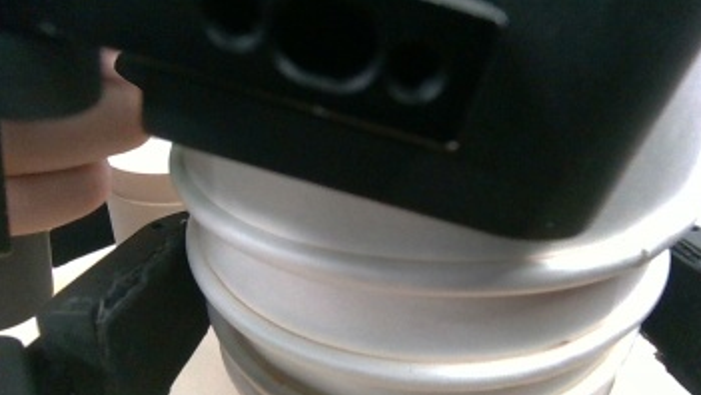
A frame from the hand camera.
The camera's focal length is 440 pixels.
farther target (the spot at pixel (68, 152), the spot at pixel (128, 312)): spot at pixel (68, 152)
the spot at pixel (14, 364) depth from viewpoint (centimetres): 5.5
camera depth of the spot at pixel (692, 192) (centimetres): 5.2
more distant of the spot at pixel (90, 192) / the spot at pixel (156, 170): spot at pixel (156, 170)
the spot at pixel (180, 250) depth value (centimetres): 7.7
point-to-point distance the spot at pixel (128, 312)–the spot at pixel (68, 152) (centimetres): 4.9
